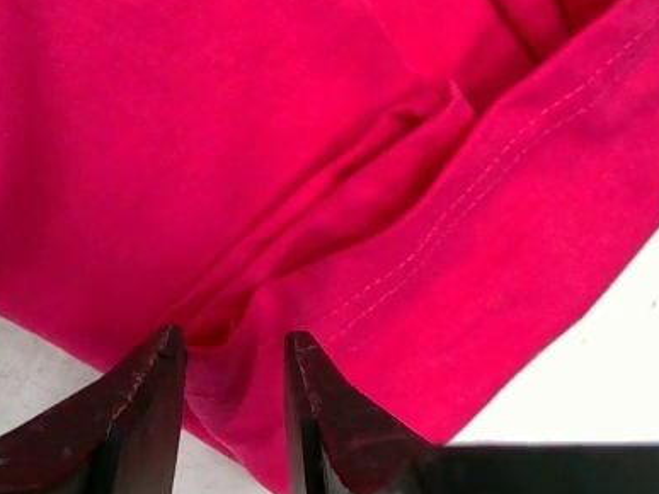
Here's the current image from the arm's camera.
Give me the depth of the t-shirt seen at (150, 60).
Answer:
Roughly 0.141 meters
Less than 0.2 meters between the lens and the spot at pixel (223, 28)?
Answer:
Yes
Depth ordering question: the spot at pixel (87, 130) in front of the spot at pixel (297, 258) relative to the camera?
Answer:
Yes
